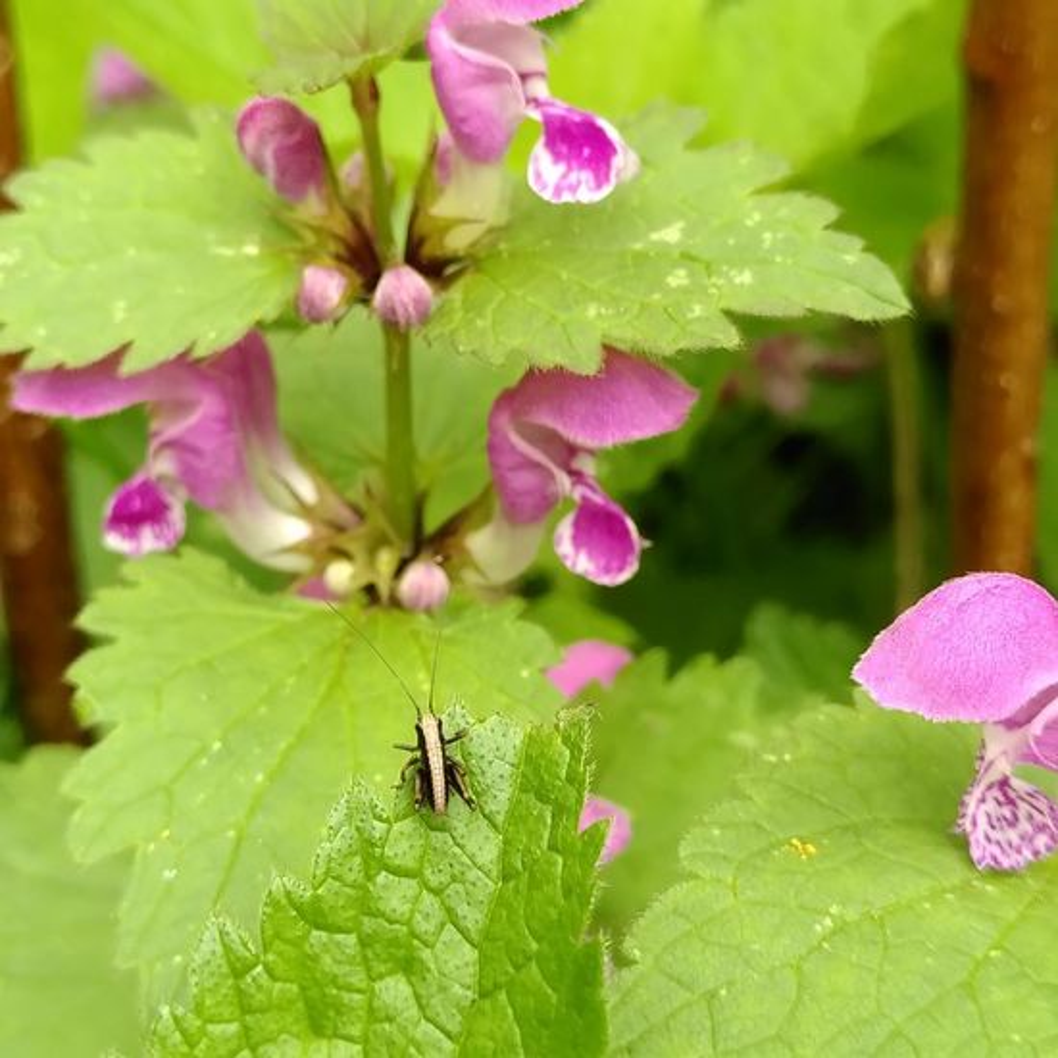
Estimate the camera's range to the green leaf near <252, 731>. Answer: about 8.1 inches
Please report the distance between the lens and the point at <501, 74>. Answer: about 8.1 inches
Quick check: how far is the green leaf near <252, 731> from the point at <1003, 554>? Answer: about 3.8 inches
